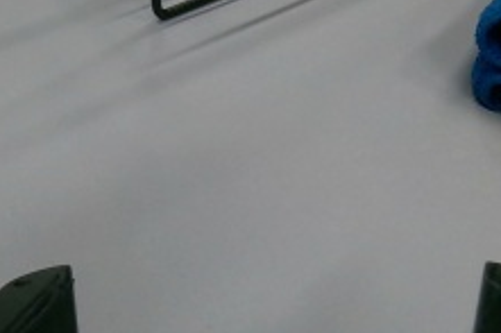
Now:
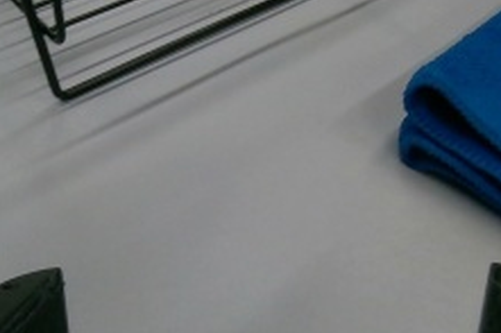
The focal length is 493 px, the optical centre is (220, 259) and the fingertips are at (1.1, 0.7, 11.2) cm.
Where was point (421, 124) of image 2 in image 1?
[499, 61]
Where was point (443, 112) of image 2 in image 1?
out of view
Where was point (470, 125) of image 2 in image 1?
out of view
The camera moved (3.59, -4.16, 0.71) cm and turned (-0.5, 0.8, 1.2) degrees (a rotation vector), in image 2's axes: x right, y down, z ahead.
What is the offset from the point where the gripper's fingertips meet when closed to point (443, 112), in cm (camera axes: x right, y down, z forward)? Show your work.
In image 1: out of view, so can't triangulate
Depth ≈ 19.3 cm
Right of the camera = (x − centre x) × depth / focal length = (443 − 220) × 19.3 / 493 = 8.7 cm
Down from the camera = (y − centre y) × depth / focal length = (112 − 259) × 19.3 / 493 = -5.8 cm
From the fingertips = (right, down, depth) − fingertips = (8.7, -5.8, 19.3) − (1.1, 0.7, 11.2) = (7.6, -6.5, 8.1) cm
Is that point where the fingertips would close? no
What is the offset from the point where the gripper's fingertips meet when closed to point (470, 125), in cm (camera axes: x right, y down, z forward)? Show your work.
In image 1: out of view, so can't triangulate
Depth ≈ 18.9 cm
Right of the camera = (x − centre x) × depth / focal length = (470 − 220) × 18.9 / 493 = 9.6 cm
Down from the camera = (y − centre y) × depth / focal length = (125 − 259) × 18.9 / 493 = -5.1 cm
From the fingertips = (right, down, depth) − fingertips = (9.6, -5.1, 18.9) − (1.1, 0.7, 11.2) = (8.5, -5.8, 7.7) cm
Is that point where the fingertips would close? no
